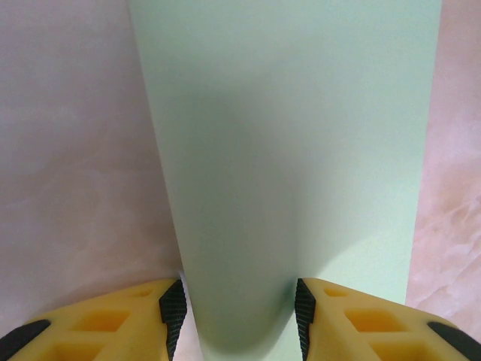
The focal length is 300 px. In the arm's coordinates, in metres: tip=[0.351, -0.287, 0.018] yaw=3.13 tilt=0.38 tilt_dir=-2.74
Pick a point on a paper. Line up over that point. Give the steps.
Paper: pixel (289, 105)
Spot straight below the gripper: (237, 289)
Error right in the picture: about 0.015 m
Error up in the picture: about 0.057 m
Picture right, in the arm's axes = (cos(yaw), sin(yaw)) = (cos(3.13), sin(3.13)) = (-1.000, 0.012)
Picture up, in the arm's axes = (-sin(yaw), cos(yaw)) = (-0.012, -1.000)
Move = error right * picture right + error up * picture up = 0.015 * (-1.000, 0.012) + 0.057 * (-0.012, -1.000) = (-0.016, -0.057) m
Target = tip + move = (0.351, -0.287) + (-0.016, -0.057) = (0.335, -0.344) m
Length of the move = sqrt((-0.016)^2 + (-0.057)^2) = 0.059 m
Lined up to begin with (within 0.02 m)? 0.059 >= 0.02, so no
